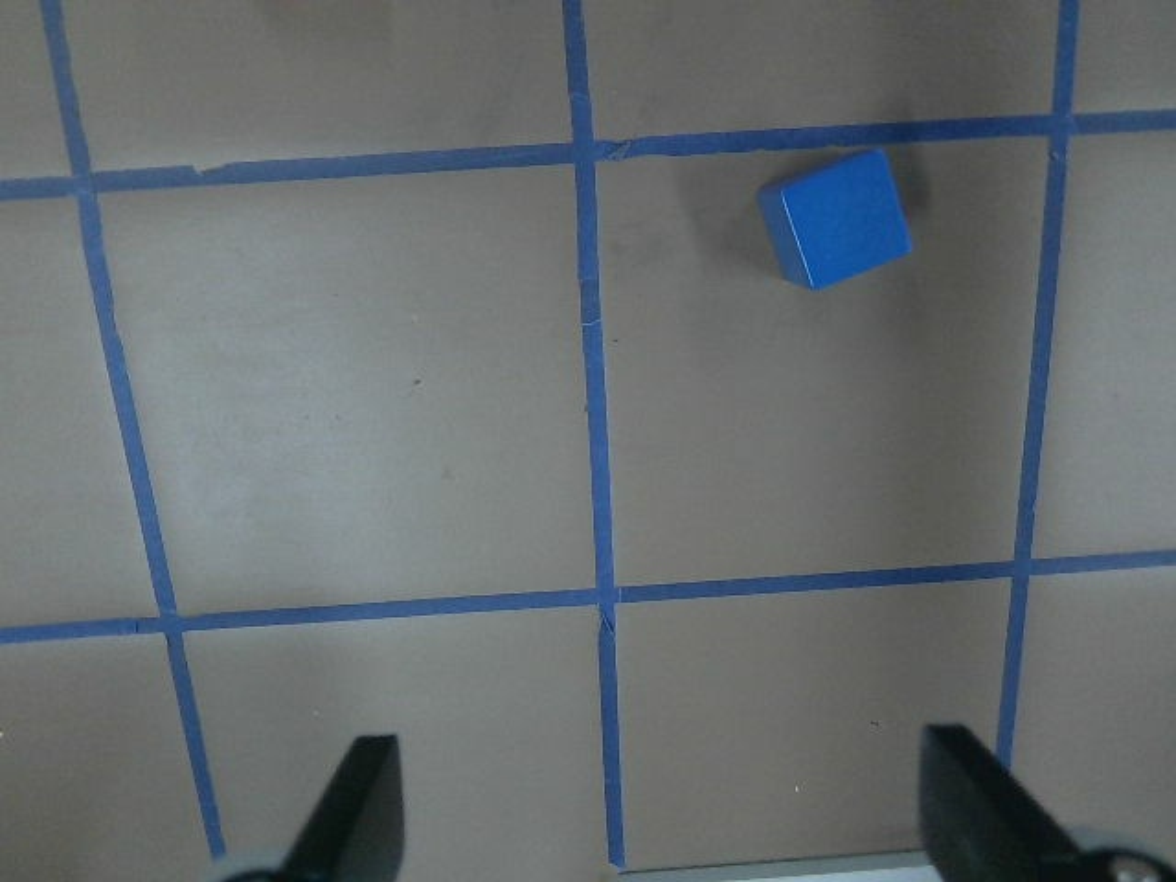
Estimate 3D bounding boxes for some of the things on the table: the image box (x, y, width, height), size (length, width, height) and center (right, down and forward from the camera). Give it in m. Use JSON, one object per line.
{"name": "blue cube", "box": [759, 149, 152, 141], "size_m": [0.055, 0.050, 0.051], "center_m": [0.113, -0.105, 0.407]}

